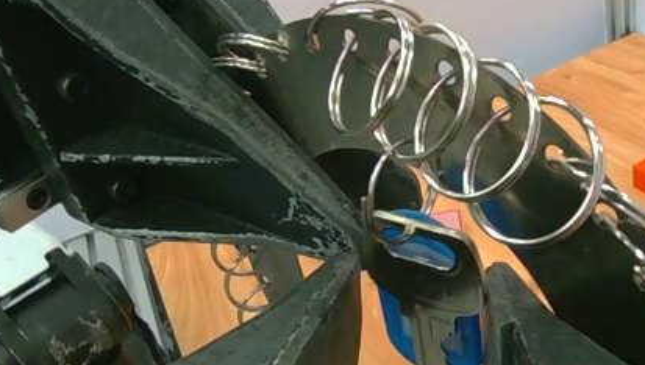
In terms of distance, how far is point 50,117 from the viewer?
167 mm

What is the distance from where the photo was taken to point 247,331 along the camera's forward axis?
10.4 centimetres

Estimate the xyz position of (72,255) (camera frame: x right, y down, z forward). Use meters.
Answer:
(-0.165, 0.049, 0.488)

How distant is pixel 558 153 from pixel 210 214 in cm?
10.4

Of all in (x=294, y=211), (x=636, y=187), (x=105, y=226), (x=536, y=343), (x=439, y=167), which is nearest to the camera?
(x=536, y=343)

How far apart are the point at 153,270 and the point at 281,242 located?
58.0 centimetres

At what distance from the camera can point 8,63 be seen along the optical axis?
0.16m

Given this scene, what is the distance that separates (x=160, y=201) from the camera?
0.18 meters

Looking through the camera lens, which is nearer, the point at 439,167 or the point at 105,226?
the point at 439,167

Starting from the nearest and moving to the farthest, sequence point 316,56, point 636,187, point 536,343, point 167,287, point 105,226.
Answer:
1. point 536,343
2. point 316,56
3. point 105,226
4. point 636,187
5. point 167,287

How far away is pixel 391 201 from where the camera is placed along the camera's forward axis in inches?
5.67

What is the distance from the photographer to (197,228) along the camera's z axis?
6.92 inches

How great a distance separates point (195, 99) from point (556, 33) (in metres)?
0.87

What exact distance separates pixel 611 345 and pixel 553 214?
2.5 centimetres

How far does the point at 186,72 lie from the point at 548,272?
87mm

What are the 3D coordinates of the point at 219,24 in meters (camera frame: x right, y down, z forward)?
(-0.023, -0.036, 0.160)

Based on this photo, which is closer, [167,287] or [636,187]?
[636,187]

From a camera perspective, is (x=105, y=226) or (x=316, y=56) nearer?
(x=316, y=56)

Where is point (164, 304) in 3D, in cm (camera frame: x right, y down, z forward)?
(-14.5, 11.6, 66.6)

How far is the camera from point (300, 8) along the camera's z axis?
783 mm

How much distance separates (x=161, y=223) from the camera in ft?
0.59

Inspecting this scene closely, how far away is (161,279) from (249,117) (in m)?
0.58

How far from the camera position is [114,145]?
17.1cm
